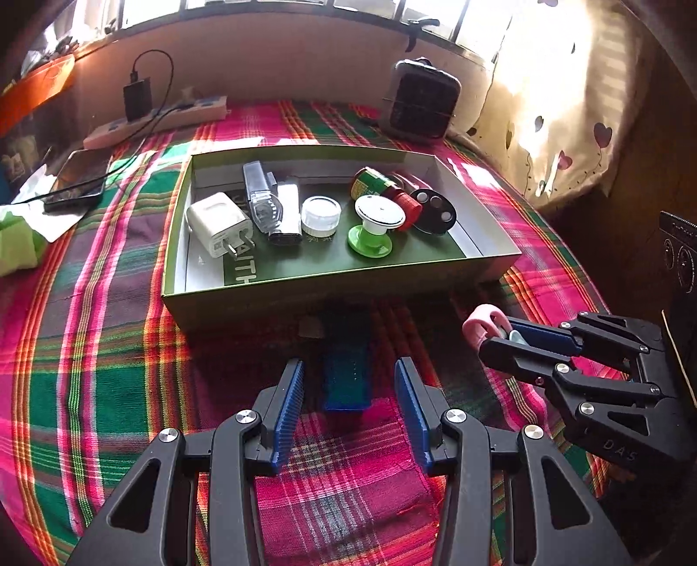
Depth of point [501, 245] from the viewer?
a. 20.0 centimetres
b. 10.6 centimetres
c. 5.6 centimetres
a
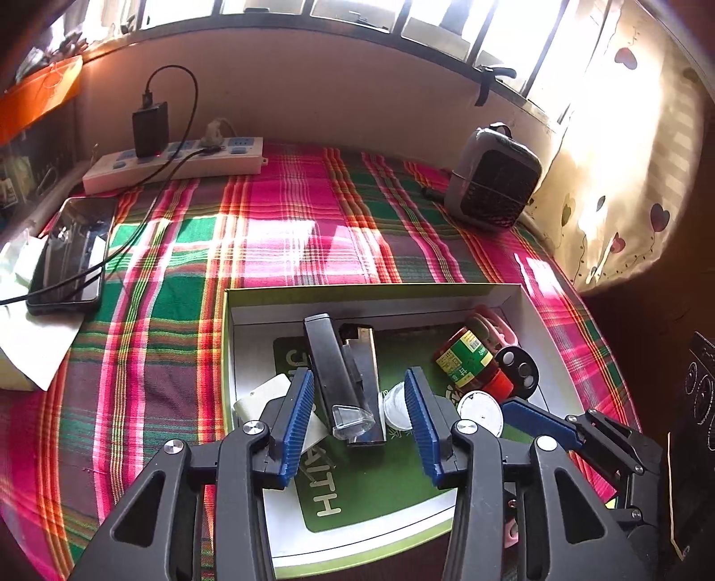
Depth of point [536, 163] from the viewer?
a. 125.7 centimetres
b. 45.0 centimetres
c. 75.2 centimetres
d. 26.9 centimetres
d
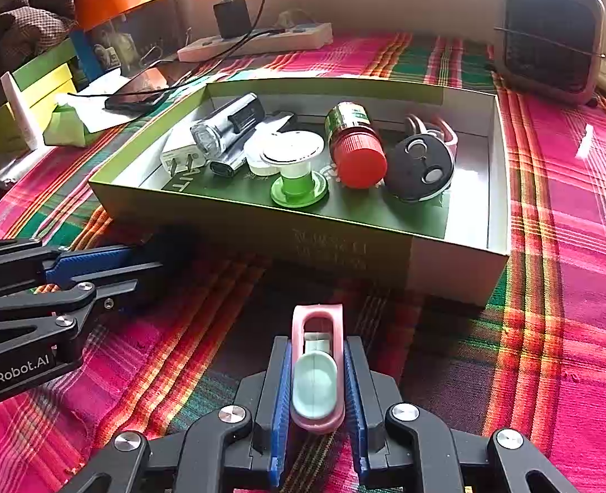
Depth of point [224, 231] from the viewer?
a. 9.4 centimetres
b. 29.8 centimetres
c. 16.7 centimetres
c
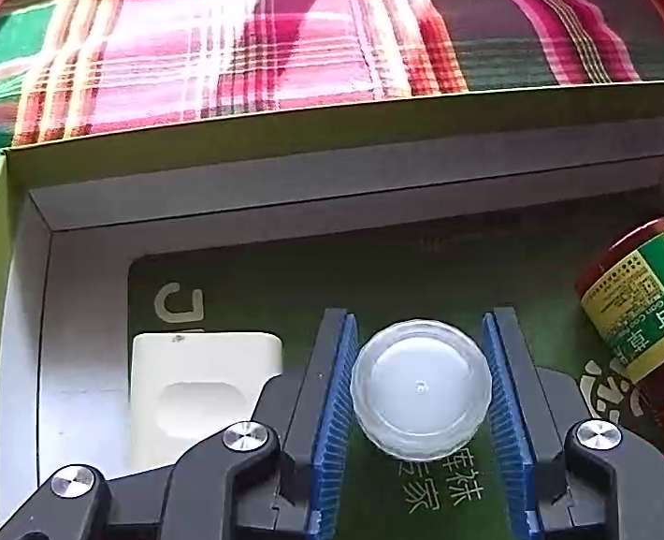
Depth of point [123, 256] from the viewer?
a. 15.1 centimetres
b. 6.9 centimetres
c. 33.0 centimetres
a
